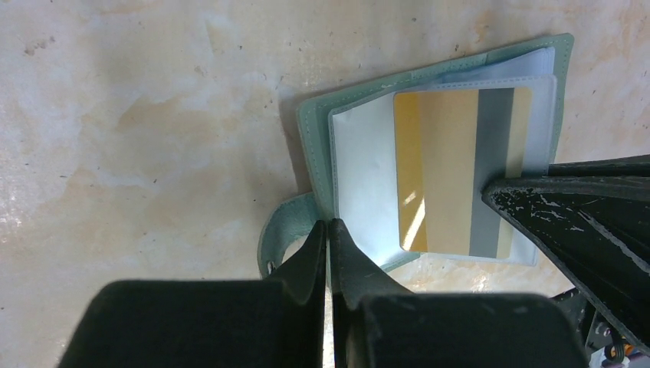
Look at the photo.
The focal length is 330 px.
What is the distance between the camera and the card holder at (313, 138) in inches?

5.5 inches.

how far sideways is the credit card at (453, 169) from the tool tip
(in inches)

Right: 2.2 inches.

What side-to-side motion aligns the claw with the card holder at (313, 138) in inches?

Left: 0.3 inches.

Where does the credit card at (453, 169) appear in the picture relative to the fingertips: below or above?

Above.

